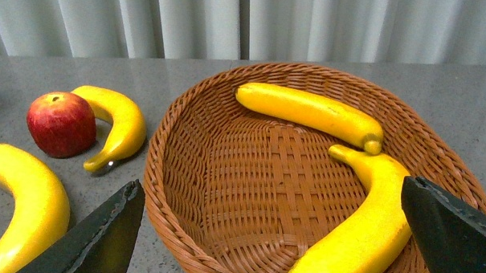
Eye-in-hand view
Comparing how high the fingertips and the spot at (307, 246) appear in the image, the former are higher.
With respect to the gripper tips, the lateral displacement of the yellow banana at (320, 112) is 0.085 m right.
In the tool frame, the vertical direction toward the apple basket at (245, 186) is down.
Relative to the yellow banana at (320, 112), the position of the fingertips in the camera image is lower.
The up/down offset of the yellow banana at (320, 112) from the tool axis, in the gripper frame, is 0.110 m down.
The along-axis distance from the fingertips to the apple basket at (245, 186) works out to 0.156 m.
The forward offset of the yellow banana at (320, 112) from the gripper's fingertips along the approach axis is 0.240 m.
